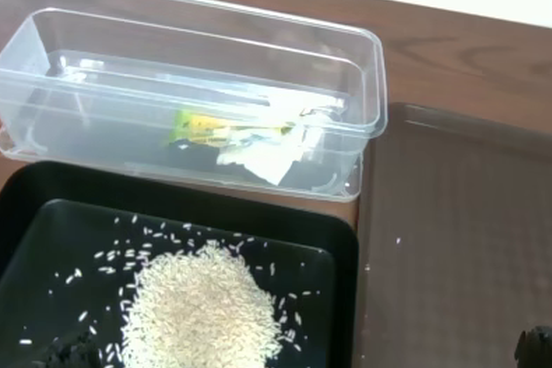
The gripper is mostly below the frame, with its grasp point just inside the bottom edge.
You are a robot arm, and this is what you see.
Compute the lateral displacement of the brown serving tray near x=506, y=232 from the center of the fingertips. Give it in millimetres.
190 right

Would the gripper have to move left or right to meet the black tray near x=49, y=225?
left

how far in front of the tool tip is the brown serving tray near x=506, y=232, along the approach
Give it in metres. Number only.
0.300

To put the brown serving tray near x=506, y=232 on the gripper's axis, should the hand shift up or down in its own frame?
down

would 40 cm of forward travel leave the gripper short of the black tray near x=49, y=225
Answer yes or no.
no

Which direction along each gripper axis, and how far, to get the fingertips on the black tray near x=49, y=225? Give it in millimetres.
206 left / 111 down / 241 forward

